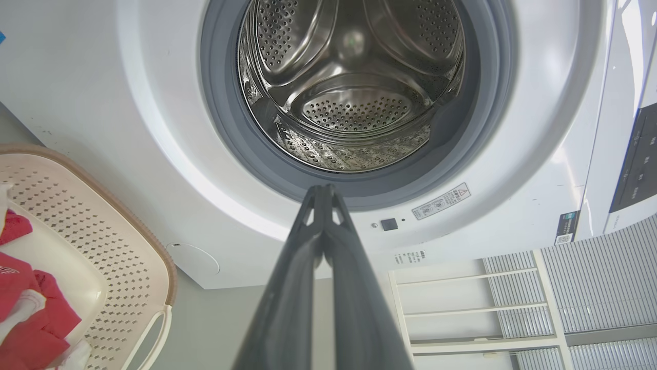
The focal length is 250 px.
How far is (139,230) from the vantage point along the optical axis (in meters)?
0.37

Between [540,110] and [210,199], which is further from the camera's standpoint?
[210,199]

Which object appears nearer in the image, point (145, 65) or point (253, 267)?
point (145, 65)

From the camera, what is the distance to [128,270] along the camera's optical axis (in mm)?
399

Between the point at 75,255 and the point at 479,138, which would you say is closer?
the point at 479,138

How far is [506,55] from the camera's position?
239mm

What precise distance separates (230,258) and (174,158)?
217 mm

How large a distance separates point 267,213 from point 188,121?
17.7 cm

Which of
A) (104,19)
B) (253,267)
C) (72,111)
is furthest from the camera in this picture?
(253,267)

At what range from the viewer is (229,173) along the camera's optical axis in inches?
14.77

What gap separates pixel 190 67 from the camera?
0.29m

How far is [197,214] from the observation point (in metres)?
0.41

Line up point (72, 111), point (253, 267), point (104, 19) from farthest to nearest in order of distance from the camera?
1. point (253, 267)
2. point (72, 111)
3. point (104, 19)

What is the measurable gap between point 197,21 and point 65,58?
0.585 feet

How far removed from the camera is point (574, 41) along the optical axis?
0.22 meters

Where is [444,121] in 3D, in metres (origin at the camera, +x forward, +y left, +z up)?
(0.335, -0.155, 0.076)

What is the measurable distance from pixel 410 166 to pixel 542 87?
0.578 feet

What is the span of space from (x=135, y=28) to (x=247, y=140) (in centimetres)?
17.2

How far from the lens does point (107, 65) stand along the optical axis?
0.28 m

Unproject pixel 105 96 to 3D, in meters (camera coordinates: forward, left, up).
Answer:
(0.304, 0.280, 0.102)

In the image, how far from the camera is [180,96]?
0.31 metres

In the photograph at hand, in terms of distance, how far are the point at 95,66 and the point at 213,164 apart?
17.7 centimetres

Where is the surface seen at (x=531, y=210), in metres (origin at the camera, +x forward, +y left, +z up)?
(0.319, -0.263, -0.043)
